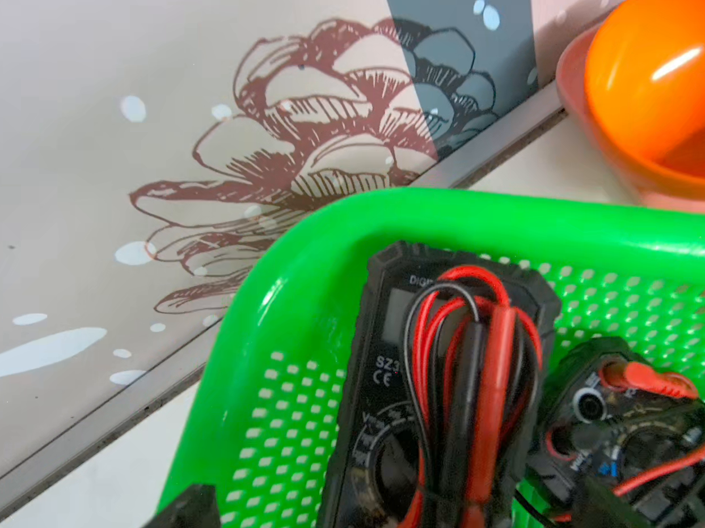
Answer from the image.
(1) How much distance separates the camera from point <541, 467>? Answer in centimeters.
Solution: About 13.2 cm
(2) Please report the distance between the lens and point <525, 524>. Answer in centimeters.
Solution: About 15.3 cm
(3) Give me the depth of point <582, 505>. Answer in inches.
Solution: About 3.3 in
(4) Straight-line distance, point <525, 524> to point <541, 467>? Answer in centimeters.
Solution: About 4.1 cm
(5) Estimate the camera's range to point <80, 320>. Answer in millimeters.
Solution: About 257 mm
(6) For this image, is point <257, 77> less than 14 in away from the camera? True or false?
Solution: True
